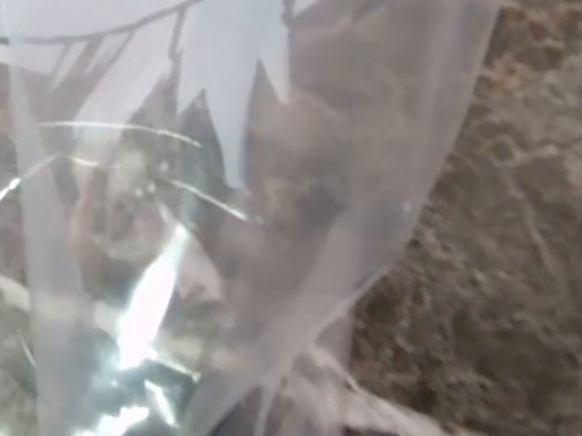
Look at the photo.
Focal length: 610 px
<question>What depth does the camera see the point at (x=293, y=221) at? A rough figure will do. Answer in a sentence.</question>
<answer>The depth is 0.12 metres.</answer>
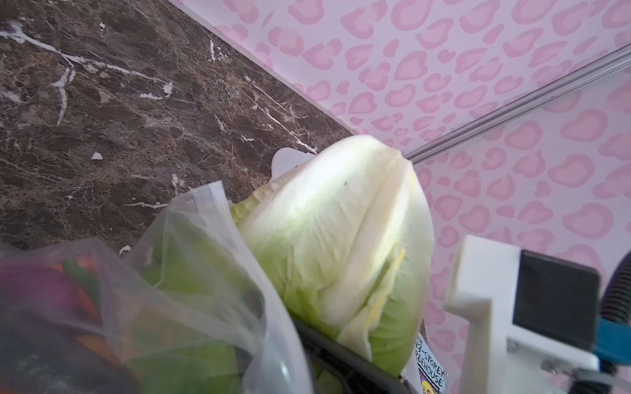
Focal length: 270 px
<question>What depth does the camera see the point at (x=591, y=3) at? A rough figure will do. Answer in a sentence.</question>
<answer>The depth is 0.56 metres.</answer>
